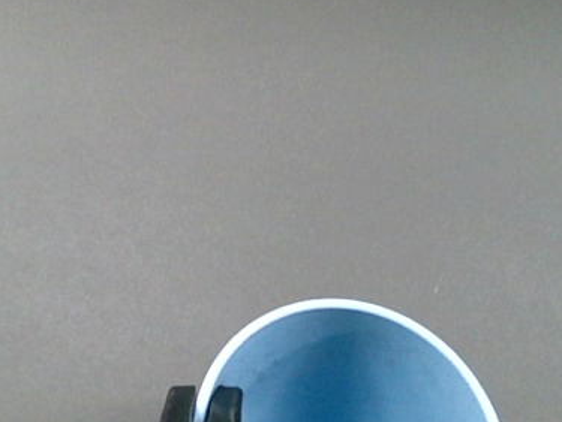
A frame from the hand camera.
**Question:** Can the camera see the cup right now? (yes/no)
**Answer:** yes

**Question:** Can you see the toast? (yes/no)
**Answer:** no

